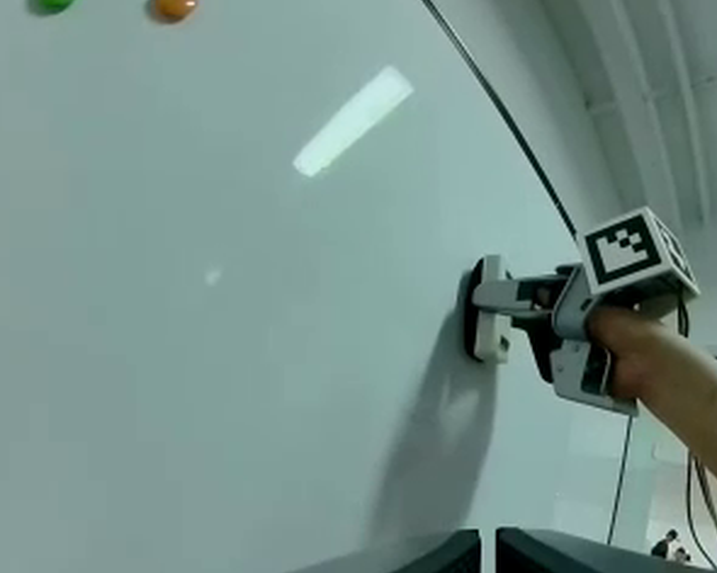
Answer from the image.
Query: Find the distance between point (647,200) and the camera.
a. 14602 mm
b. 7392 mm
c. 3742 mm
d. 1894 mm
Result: d
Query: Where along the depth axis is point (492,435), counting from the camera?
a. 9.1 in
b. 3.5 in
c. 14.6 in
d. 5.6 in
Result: c
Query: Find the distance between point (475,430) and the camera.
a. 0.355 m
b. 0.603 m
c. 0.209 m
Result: a
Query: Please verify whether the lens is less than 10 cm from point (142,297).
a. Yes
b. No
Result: b
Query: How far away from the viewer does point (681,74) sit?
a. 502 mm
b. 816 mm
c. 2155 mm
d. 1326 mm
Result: d
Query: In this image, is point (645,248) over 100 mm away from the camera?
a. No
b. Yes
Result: b
